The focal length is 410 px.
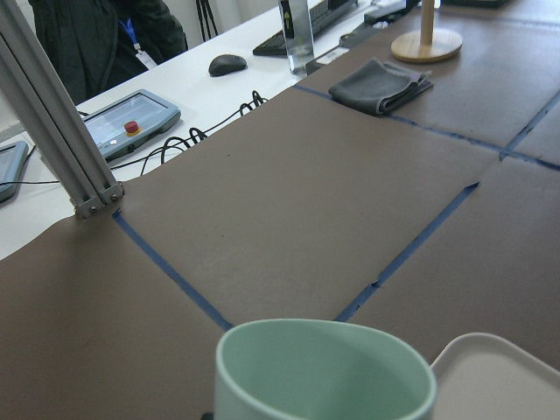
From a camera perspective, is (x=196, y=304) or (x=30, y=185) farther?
(x=30, y=185)

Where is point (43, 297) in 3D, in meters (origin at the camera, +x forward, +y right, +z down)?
(0.474, -0.277, 0.100)

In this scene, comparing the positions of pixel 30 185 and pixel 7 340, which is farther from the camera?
pixel 30 185

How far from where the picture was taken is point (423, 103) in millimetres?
645

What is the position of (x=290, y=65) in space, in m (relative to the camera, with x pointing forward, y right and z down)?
(1.024, 0.026, -0.370)

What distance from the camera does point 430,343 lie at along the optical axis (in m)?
0.349

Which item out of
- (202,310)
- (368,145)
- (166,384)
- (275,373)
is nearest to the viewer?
(275,373)

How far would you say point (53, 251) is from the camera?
0.534 meters

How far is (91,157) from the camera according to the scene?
1.757 ft

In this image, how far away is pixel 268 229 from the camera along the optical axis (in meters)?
0.492

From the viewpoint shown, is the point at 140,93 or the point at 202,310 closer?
the point at 202,310

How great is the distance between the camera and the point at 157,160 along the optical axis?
0.856 m

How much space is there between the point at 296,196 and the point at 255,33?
0.993 m

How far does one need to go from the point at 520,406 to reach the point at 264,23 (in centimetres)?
136.9

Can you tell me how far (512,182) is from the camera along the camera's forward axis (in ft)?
1.563

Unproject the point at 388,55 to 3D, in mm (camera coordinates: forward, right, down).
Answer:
(790, 209, -304)

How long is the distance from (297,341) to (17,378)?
1.215 feet

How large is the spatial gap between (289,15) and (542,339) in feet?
2.802

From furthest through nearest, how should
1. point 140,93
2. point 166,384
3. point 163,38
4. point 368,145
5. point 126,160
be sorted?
1. point 163,38
2. point 140,93
3. point 126,160
4. point 368,145
5. point 166,384

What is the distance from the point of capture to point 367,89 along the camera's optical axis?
26.48 inches

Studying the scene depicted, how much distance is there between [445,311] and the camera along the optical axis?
36.9 cm

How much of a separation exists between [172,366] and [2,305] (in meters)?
0.251

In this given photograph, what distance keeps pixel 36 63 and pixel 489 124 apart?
57.9 centimetres
